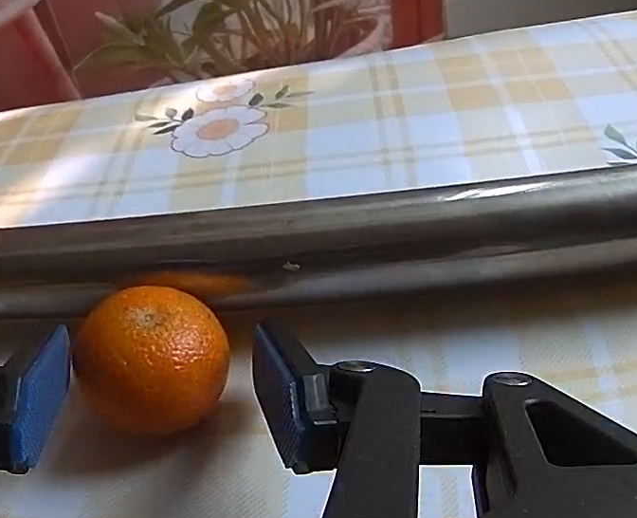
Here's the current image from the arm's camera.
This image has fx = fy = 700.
Depth comparison between the spot at (553, 139) and the spot at (304, 68): which is farther?
a: the spot at (553, 139) b: the spot at (304, 68)
Answer: b
Taking 13 centimetres as the threshold, is the spot at (174, 149) beyond it from the camera?
a: Yes b: No
Answer: a
Camera distance of the spot at (85, 160)?
a: 14.7 centimetres b: 27.0 centimetres c: 8.0 centimetres
Answer: b
I wonder if the spot at (537, 6) is further away from the camera than the spot at (390, 319).
a: No b: Yes
Answer: b
Given 30 centimetres, is the spot at (154, 431) nearer the camera than that?
a: No b: Yes
Answer: b
